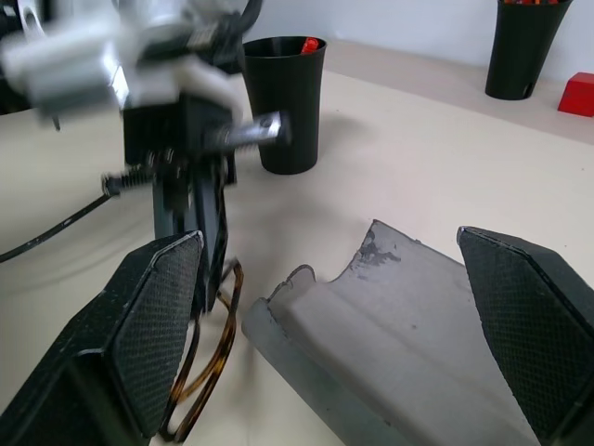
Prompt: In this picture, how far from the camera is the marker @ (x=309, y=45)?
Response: approximately 32.4 centimeters

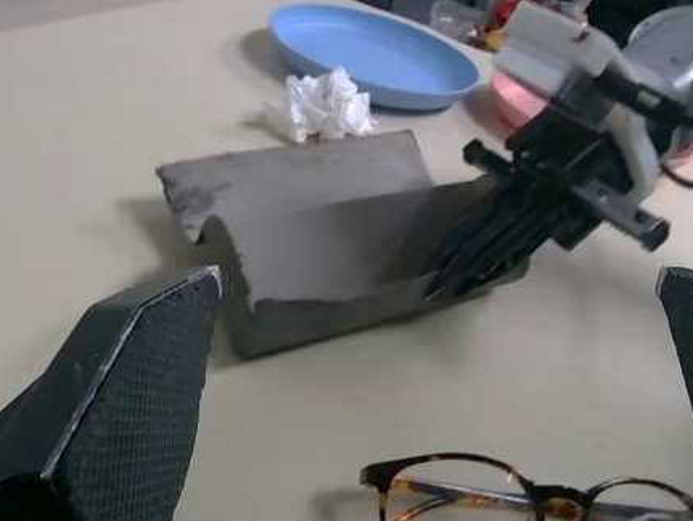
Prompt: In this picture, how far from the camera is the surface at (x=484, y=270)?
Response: approximately 29.6 centimeters

